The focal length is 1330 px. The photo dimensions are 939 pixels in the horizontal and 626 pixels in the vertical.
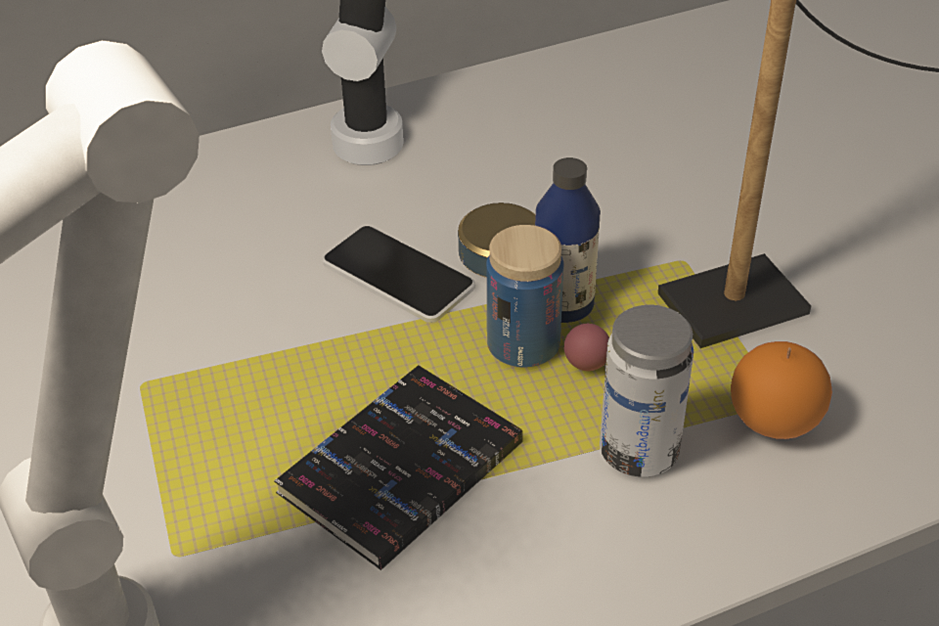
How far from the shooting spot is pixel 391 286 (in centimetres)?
127.8

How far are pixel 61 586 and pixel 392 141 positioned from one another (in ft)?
2.235

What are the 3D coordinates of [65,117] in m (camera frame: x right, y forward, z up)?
(-0.215, 0.706, 0.104)

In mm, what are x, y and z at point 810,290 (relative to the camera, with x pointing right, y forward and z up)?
(329, 1278, 21)

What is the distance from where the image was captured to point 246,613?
40.04 inches

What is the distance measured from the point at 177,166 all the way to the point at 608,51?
0.955m

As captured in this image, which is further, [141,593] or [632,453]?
[632,453]

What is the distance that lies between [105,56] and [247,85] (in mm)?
2455

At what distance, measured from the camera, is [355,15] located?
1.323 metres

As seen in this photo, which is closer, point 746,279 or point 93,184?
point 93,184

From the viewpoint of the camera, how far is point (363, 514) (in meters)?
1.065

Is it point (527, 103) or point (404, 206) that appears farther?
point (527, 103)

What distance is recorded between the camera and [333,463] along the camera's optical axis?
1.106m

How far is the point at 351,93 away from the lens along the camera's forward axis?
139.0 cm

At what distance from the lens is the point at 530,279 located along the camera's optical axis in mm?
1130

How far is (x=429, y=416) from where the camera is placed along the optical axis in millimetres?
1143

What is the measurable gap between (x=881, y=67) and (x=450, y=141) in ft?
1.729
